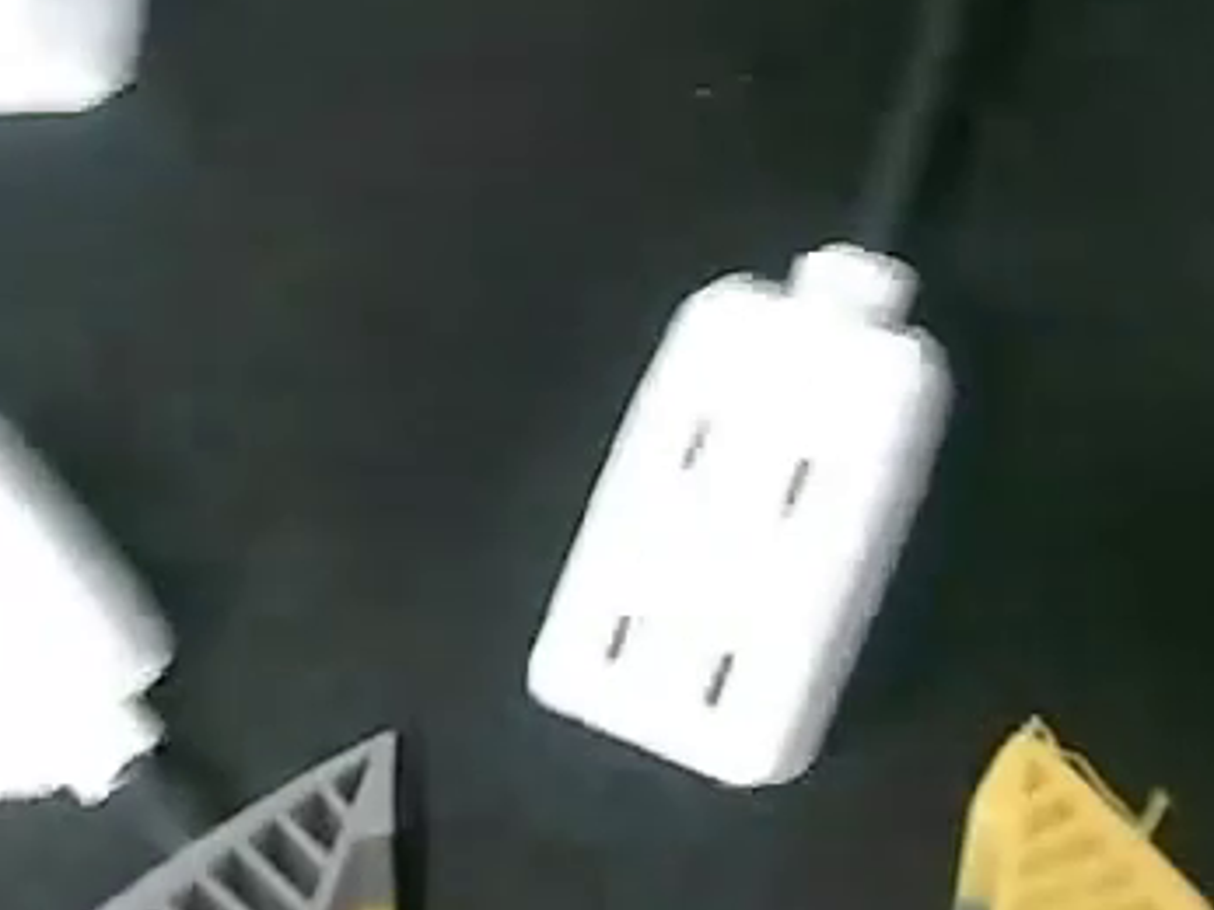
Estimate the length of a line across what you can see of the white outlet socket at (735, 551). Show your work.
Physical size ~ 5.3 cm
Edges: (651, 751), (862, 251)
Apparent size = sqrt((862 - 651)**2 + (751 - 251)**2) = 543 px
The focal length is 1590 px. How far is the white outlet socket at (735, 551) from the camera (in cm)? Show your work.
Distance from the camera = focal length * physical size / apparent size = 1590 * 5.3 / 543 = 15.5 cm
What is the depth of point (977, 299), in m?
0.181
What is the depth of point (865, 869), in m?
0.181
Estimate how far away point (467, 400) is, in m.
0.209
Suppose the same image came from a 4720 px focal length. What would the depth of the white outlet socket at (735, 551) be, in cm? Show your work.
Distance from the camera = focal length * physical size / apparent size = 4720 * 5.3 / 543 = 46.1 cm
